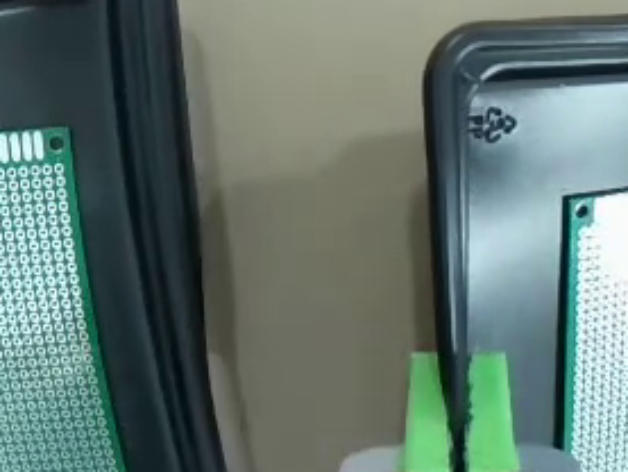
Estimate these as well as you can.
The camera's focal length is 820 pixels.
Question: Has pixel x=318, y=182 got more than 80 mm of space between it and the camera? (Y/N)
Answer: Y

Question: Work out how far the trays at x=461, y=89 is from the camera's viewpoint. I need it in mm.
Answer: 126 mm

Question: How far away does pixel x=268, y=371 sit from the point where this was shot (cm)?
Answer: 18.2 cm

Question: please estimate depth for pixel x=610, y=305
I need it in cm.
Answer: 17.5 cm

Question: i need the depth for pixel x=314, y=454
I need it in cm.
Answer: 19.0 cm

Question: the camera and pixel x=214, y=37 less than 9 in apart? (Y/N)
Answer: Y

